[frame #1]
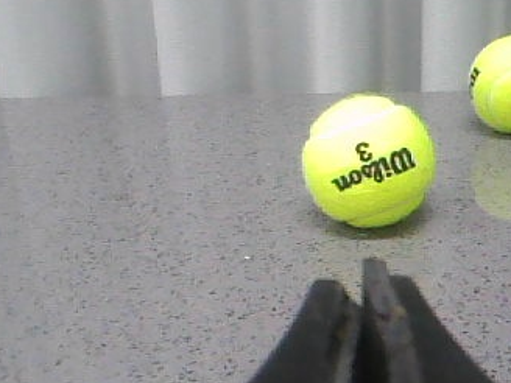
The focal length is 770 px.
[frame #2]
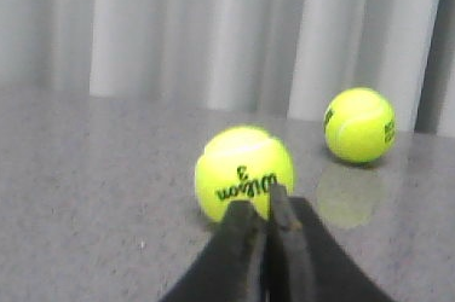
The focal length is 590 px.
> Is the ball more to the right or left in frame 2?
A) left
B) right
B
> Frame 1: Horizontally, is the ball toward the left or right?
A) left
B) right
B
